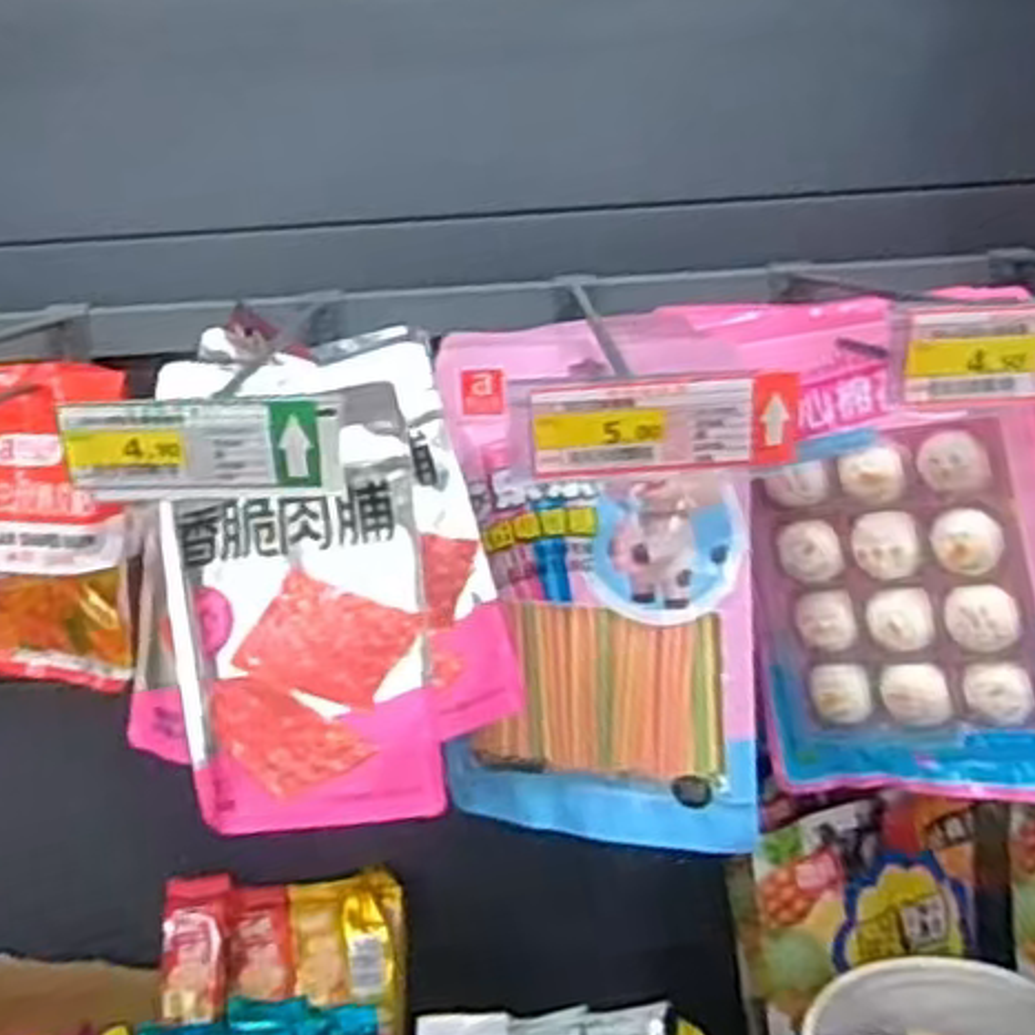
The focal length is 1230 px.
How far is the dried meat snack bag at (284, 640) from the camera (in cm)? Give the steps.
Edge pixels: (329, 399), (377, 825)
Real span ~ 19.6 cm
Apparent span = sqrt((377 - 329)**2 + (825 - 399)**2) = 429 px
Depth = focal length * real span / apparent span = 1230 * 19.6 / 429 = 56.2 cm
